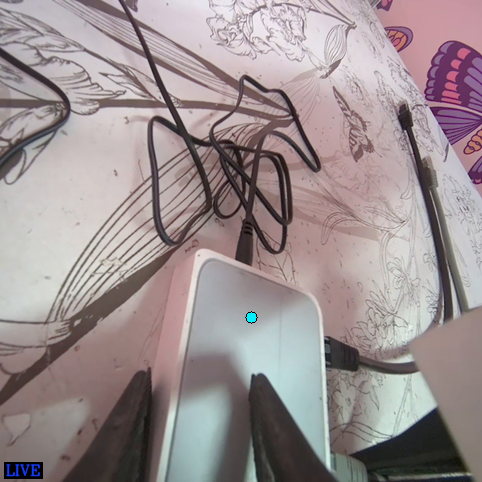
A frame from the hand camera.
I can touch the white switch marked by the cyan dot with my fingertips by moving 2 cm right, 1 cm up and 2 cm forward.
